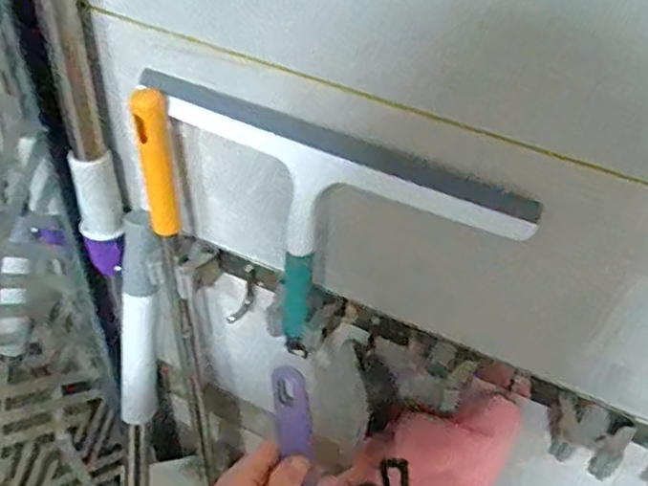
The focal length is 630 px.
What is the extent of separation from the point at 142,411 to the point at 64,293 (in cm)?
13.2

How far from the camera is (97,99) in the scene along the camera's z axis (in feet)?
1.460

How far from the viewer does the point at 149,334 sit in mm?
560

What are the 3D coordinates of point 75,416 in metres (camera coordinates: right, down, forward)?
(-0.259, 0.180, 0.653)

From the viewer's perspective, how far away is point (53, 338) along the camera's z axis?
56.7 cm

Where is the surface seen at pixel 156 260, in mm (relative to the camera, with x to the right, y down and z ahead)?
(-132, 14, 495)

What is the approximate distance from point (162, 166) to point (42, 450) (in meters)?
0.356

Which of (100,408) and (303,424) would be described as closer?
(303,424)

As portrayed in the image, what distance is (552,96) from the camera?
0.467 metres

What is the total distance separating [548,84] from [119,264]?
0.369 m

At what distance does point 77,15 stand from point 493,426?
410 millimetres

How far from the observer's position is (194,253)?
51.5 centimetres

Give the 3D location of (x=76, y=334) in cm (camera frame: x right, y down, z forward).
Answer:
(-23.2, 8.6, 58.9)

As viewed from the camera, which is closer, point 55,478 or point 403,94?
point 403,94

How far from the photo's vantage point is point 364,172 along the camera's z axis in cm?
38.2

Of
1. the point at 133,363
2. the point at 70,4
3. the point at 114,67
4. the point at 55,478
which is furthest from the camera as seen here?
the point at 55,478

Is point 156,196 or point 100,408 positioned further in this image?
point 100,408

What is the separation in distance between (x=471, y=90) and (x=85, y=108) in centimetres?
28.2

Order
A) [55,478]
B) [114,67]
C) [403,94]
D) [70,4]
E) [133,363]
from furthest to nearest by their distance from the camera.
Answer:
[55,478], [133,363], [403,94], [114,67], [70,4]

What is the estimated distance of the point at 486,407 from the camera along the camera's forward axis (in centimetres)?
47.8

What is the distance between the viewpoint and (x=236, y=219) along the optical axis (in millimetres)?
488

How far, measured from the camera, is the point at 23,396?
0.563 meters

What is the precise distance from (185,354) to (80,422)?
17.7cm
